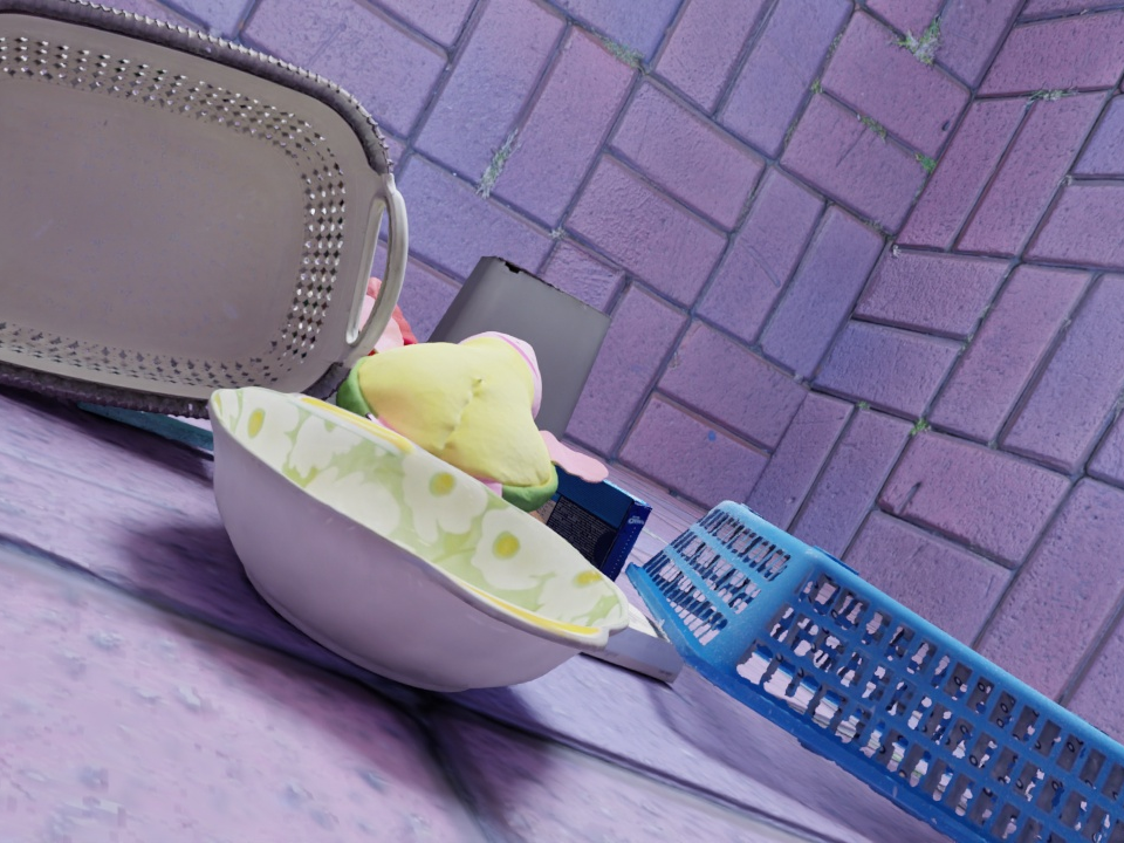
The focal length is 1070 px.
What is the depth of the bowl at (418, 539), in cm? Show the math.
Edges: (212, 394), (628, 627)
True size ~ 19.5 cm
Apparent size = sqrt((628 - 212)**2 + (627 - 394)**2) = 477 px
Distance from the camera = focal length * true size / apparent size = 1070 * 19.5 / 477 = 43.7 cm
